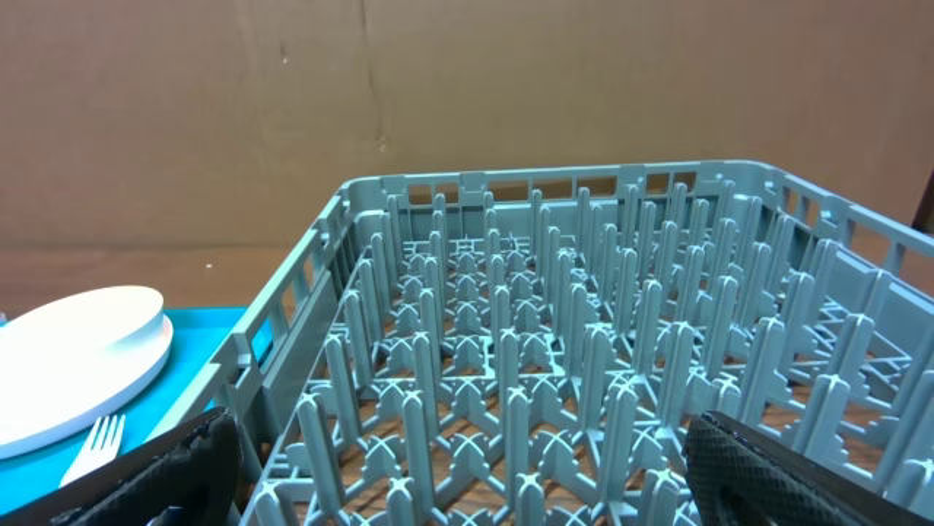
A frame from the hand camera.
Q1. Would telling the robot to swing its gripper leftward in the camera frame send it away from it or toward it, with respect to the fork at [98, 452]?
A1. Toward it.

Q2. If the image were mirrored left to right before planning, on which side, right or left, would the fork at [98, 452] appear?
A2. Right.

